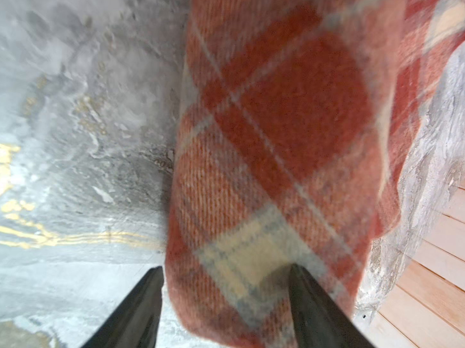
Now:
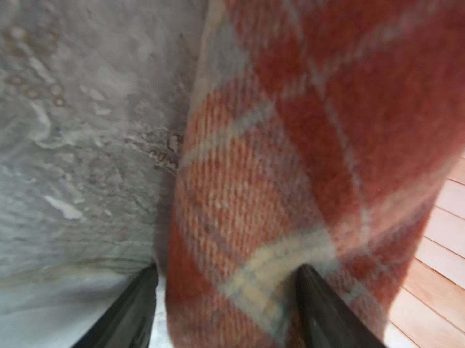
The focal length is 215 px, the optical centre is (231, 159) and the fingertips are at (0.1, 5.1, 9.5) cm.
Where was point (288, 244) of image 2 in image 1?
[250, 229]
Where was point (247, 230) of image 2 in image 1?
[209, 210]
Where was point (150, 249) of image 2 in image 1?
[156, 230]
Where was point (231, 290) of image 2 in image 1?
[203, 259]
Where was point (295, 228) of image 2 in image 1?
[251, 212]
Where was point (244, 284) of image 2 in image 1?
[215, 260]
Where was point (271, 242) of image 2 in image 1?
[234, 228]
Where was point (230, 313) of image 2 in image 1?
[202, 275]
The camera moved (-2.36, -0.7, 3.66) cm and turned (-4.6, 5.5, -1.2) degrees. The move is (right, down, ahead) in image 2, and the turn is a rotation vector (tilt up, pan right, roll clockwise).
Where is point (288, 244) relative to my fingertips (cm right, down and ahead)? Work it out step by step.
In image 1: (250, 229)
Lens distortion: small
Corrected for the turn = (250, 229) rotated by (4.6, -5.5, 1.2) degrees = (228, 210)
Disparity in x = 228 − 288 = -60 px
Pixels from centre = 228 − 231 = -3 px
Depth = (focal length × move right − pixels from centre × move ahead) / disparity = (215 × (-2.36) − (-3) × 3.66) / (-60) = (-507.4 − (-10.98)) / (-60) = -496.42 / (-60) = 8.3 cm
Right of the camera ≈ 2.2 cm
Down from the camera ≈ 3.0 cm
From the fingertips = (right, down, depth) − fingertips = (2.2, 3.0, 8.3) − (0.1, 5.1, 9.5) = (2.1, -2.1, -1.2) cm
Between the fingers? no
